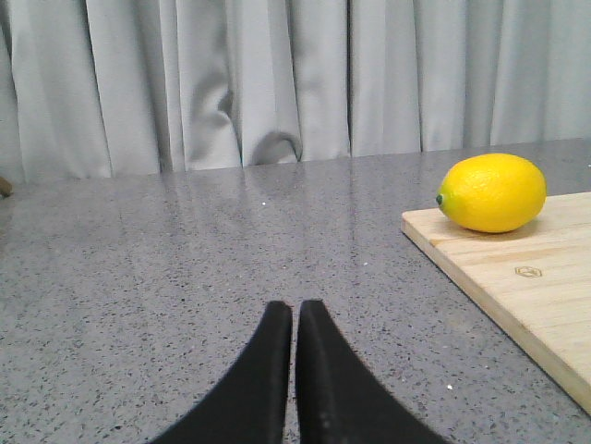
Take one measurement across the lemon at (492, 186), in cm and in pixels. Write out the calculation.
True span: about 6.2 cm
Opposite edges: (487, 231), (496, 154)
Apparent span = sqrt((496 - 487)^2 + (231 - 154)^2) = 78 px
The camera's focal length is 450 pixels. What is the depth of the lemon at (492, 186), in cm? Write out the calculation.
Distance = focal length * true span / apparent span = 450 * 6.2 / 78 = 35.8 cm
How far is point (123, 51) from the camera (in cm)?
64.5
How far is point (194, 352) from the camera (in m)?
0.275
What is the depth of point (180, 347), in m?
0.282
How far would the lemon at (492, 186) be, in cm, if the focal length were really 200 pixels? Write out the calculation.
Distance = focal length * true span / apparent span = 200 * 6.2 / 78 = 15.9 cm
